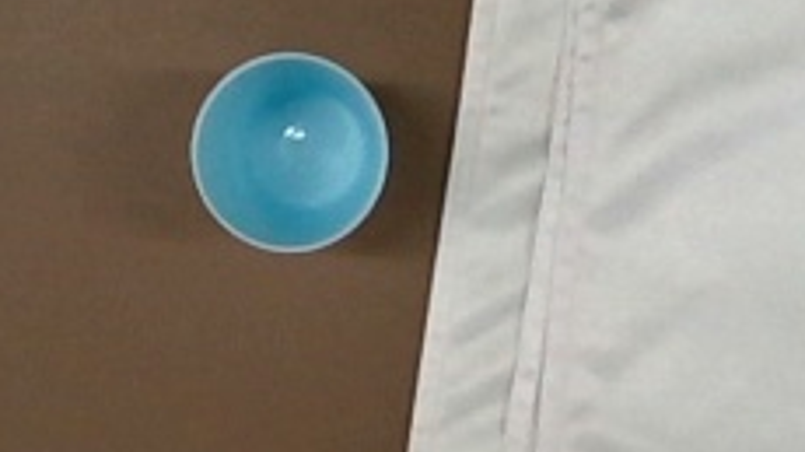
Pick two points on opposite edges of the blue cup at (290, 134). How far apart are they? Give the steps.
Real size ≈ 8.4 cm
Opposite edges: (290, 54), (290, 254)
Apparent size = 254 - 54 = 200 px
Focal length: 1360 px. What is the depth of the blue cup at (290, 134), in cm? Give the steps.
Depth = focal length × real size / apparent size = 1360 × 8.4 / 200 = 57.1 cm
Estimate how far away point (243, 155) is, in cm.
59.8
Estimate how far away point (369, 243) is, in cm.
61.0
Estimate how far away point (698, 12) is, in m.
0.59
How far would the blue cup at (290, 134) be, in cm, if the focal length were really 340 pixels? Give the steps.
Depth = focal length × real size / apparent size = 340 × 8.4 / 200 = 14.3 cm
